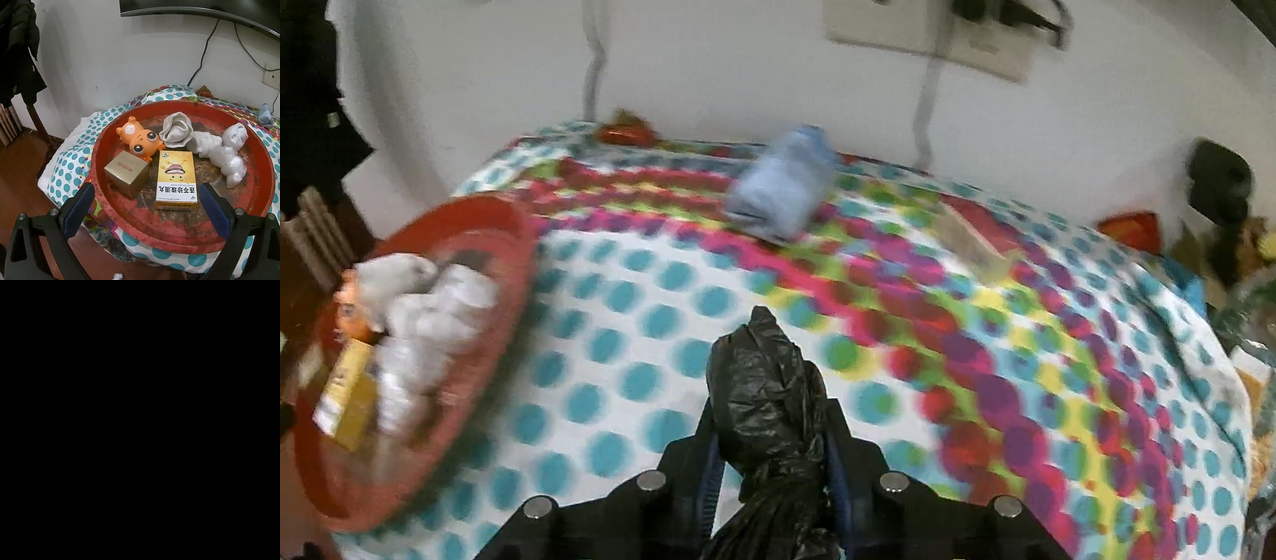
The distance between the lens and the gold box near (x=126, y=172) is 16 cm.
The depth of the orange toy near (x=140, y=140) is 21 cm.
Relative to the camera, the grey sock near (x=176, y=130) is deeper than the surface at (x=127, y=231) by 10 cm.
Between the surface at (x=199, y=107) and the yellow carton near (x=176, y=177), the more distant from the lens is the surface at (x=199, y=107).
